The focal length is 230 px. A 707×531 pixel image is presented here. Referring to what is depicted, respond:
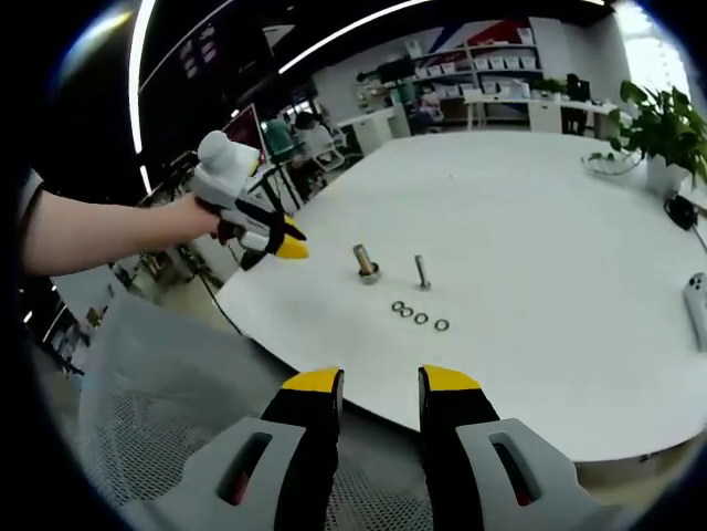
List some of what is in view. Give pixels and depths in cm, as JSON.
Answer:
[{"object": "thinner stud", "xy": [422, 271], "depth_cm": 31.7}]

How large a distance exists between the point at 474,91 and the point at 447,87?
2.437 m

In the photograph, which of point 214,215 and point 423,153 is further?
point 423,153

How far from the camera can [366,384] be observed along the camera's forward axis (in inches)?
10.07

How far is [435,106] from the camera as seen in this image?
3.569 meters

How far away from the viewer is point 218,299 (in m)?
0.527

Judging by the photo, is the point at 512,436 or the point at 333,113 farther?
the point at 333,113

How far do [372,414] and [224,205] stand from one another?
28.9cm

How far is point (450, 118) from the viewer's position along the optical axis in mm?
3900

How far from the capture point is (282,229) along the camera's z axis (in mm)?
290

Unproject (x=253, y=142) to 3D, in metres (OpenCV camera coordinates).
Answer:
(-0.397, -0.419, 0.644)

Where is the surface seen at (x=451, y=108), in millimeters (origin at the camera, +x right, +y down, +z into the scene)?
(1649, -3191, 3796)

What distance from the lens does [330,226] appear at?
592 millimetres

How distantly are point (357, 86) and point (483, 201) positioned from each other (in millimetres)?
5233

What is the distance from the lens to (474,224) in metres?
0.409

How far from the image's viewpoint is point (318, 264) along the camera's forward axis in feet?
1.564

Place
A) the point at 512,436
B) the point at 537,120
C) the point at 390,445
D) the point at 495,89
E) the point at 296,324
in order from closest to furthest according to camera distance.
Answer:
1. the point at 512,436
2. the point at 390,445
3. the point at 296,324
4. the point at 537,120
5. the point at 495,89

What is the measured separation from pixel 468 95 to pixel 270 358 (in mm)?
2950
